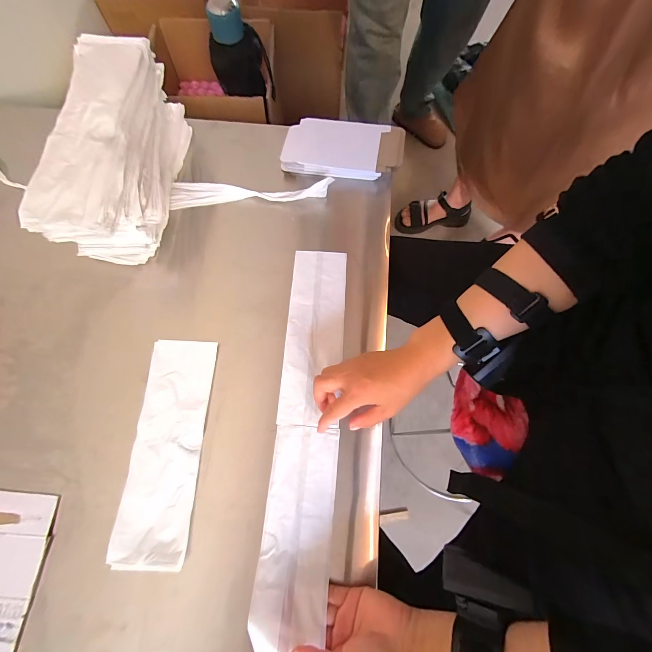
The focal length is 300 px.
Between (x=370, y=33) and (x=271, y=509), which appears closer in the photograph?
(x=271, y=509)

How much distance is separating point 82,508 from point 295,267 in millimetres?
396

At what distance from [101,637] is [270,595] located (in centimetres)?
18.2

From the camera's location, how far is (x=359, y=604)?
0.978 ft

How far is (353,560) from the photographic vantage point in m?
0.334

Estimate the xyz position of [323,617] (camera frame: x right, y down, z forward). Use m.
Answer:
(-0.003, 0.296, 0.308)

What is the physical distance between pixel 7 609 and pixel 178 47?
117.4 centimetres

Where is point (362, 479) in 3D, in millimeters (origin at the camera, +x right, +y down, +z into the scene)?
(43, 182, 359)

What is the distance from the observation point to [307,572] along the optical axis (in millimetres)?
328

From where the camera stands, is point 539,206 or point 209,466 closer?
point 209,466

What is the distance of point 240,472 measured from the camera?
1.192 ft

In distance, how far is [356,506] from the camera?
1.146ft

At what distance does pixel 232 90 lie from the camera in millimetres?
732

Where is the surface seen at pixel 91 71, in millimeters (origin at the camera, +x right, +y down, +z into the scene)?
(-292, -317, 377)

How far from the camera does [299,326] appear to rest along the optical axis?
42.3cm

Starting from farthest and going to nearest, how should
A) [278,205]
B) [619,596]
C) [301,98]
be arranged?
[301,98], [278,205], [619,596]

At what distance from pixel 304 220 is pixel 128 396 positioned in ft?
1.177

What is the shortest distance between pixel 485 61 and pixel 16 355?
998 mm

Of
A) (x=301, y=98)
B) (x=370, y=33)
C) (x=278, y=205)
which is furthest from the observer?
(x=301, y=98)

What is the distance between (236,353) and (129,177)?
257mm

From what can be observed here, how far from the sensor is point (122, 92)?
1.194 feet

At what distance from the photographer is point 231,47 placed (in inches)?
25.37

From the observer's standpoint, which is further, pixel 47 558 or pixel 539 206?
pixel 539 206
